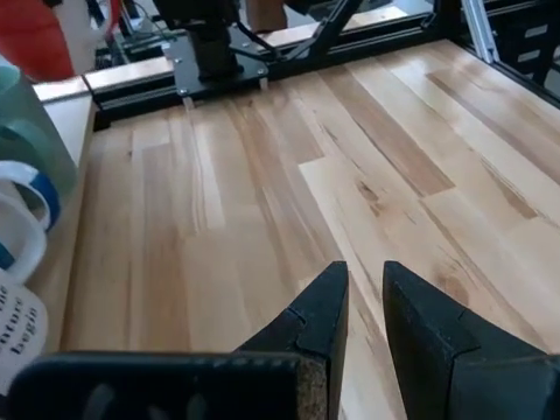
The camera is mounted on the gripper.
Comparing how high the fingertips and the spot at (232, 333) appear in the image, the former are higher.
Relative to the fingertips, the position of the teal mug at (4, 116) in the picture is higher.
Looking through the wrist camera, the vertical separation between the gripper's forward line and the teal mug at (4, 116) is 1.1 inches up.
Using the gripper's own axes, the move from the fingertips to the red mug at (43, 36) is 10.1 inches to the left, 3.5 inches up and 9.8 inches forward.
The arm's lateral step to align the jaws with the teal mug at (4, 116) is 9.9 inches to the left.
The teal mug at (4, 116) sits 10.7 inches from the camera.
